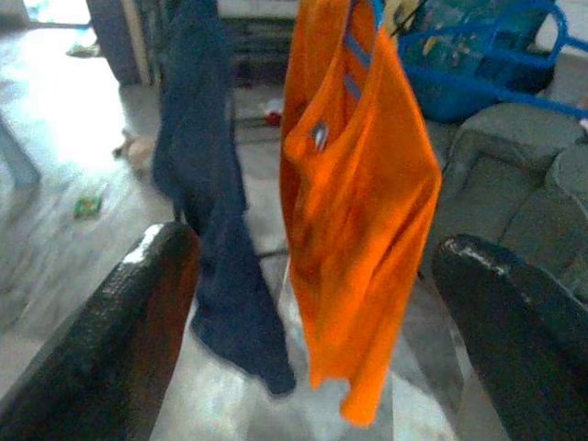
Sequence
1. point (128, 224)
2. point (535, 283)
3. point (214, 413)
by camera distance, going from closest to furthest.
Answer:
point (535, 283) < point (214, 413) < point (128, 224)

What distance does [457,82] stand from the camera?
2.761ft

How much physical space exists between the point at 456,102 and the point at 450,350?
63.0 centimetres

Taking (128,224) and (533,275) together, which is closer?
(533,275)

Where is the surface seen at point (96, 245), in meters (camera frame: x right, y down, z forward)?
(-0.609, 0.084, 1.108)

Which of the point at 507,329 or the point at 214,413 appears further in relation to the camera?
the point at 214,413

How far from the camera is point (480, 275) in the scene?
83 mm

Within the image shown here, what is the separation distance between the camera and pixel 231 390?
0.839 meters

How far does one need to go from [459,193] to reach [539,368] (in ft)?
2.928

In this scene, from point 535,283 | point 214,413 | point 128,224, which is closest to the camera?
point 535,283

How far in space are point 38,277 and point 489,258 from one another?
1.201m

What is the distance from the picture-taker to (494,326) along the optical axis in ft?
0.250

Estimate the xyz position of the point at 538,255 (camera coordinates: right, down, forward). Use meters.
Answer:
(0.443, 0.071, 0.688)

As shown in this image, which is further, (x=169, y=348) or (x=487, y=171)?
(x=487, y=171)

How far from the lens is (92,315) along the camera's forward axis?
0.062m

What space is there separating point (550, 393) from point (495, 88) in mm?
958

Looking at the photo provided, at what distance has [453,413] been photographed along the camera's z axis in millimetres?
852

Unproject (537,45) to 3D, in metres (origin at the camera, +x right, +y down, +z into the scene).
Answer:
(0.520, -0.376, 0.811)

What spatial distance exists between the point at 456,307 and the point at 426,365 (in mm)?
956

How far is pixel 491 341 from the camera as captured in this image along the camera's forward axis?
7.7cm

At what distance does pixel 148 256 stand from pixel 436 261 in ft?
0.241

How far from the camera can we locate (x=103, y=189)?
129.2 centimetres

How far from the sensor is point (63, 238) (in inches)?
43.94
